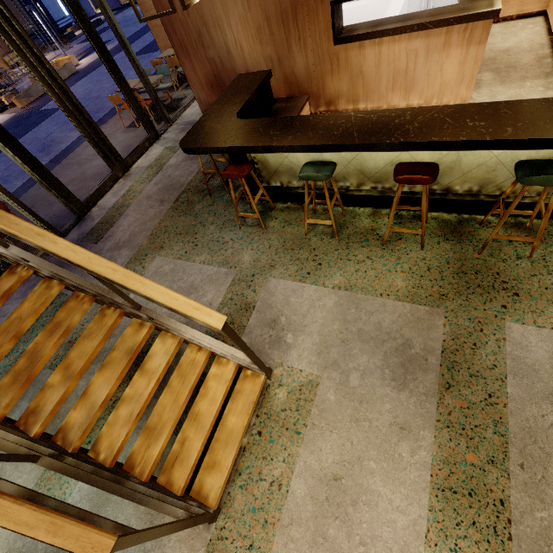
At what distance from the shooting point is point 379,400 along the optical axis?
250 centimetres

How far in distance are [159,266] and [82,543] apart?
341 cm

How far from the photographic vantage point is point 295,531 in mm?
2139

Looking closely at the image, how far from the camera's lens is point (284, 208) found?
4.28 metres

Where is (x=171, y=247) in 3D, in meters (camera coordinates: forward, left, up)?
(4.44, 1.68, 0.46)

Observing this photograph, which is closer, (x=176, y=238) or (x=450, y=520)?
(x=450, y=520)

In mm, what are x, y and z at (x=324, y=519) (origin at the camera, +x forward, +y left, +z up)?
(2137, -371, -1880)

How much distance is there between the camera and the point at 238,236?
4.19 m

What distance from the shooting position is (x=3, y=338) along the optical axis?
2.29 meters

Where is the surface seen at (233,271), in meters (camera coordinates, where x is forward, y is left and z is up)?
(3.81, 0.59, 0.07)

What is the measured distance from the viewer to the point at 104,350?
361 centimetres

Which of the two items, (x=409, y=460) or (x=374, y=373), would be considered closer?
(x=409, y=460)

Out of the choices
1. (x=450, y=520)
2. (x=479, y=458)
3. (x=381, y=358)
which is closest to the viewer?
(x=450, y=520)

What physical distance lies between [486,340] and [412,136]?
202 centimetres

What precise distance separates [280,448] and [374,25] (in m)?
6.04

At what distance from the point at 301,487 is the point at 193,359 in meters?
1.42

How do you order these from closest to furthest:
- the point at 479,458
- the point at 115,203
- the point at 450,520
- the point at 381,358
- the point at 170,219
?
the point at 450,520
the point at 479,458
the point at 381,358
the point at 170,219
the point at 115,203

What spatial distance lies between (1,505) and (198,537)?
163 cm

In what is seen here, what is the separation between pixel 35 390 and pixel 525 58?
9.32 meters

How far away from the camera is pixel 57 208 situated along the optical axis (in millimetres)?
6191

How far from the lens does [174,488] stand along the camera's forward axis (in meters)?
2.22

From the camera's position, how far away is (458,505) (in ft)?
6.56

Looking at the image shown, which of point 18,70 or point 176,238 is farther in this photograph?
point 18,70
